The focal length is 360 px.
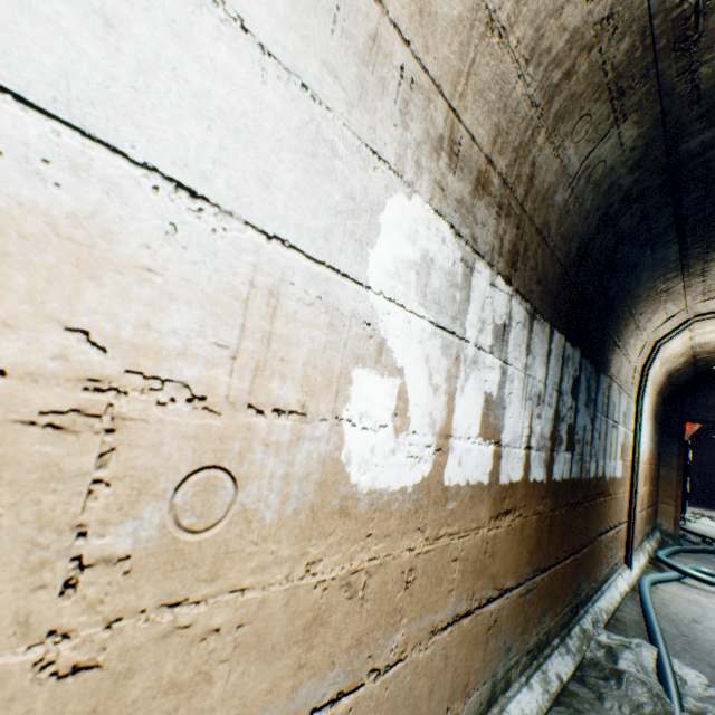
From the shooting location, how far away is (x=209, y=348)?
0.62 metres

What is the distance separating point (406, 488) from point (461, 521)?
1.30 ft

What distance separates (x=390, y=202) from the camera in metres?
0.95

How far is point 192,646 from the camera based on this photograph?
0.61 metres

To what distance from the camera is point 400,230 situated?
98 cm

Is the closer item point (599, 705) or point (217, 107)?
point (217, 107)

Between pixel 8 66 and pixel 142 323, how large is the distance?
33 centimetres

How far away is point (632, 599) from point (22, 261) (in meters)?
4.88

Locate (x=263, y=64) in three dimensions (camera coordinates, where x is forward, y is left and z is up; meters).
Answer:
(0.67, 0.18, 0.55)

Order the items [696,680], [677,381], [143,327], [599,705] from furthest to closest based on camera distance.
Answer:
1. [677,381]
2. [696,680]
3. [599,705]
4. [143,327]

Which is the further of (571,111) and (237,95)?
(571,111)

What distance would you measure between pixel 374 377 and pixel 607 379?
2.93 meters

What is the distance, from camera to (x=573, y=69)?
1405 mm

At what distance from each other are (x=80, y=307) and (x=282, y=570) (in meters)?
0.61

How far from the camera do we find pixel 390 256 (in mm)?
953

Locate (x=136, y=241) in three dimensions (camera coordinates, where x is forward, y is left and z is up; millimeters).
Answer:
(535, 330, 173)

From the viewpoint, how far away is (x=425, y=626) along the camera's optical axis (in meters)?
1.13

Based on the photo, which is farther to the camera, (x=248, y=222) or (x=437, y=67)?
(x=437, y=67)

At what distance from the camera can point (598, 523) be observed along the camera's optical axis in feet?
9.58

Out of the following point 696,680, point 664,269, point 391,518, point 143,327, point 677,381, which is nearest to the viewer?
point 143,327

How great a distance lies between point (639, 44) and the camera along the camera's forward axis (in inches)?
56.3

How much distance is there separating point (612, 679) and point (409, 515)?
208 cm

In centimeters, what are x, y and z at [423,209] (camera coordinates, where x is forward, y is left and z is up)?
(106, -20, 44)
